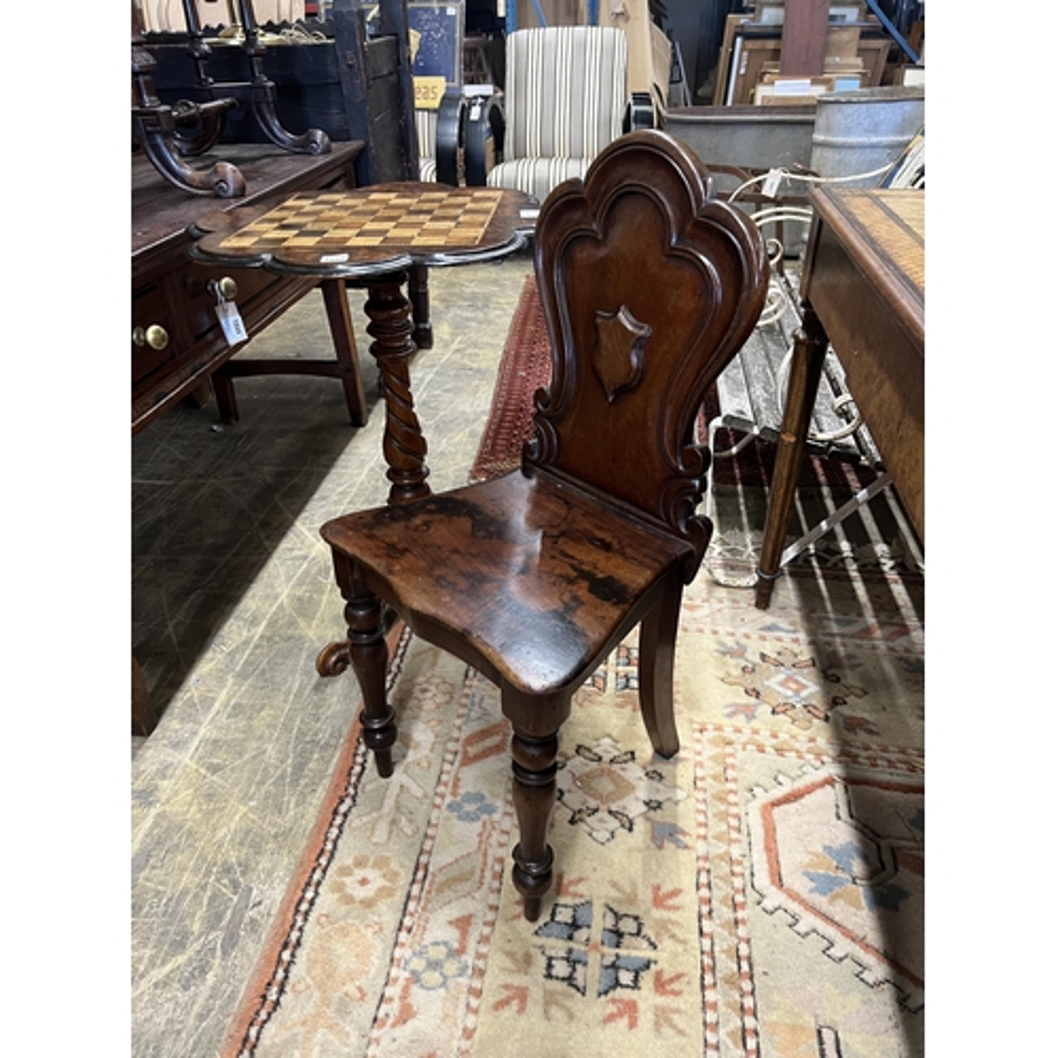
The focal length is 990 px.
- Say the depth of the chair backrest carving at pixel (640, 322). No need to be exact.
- 1.07 m.
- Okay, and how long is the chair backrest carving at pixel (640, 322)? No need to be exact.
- 0.48 m.
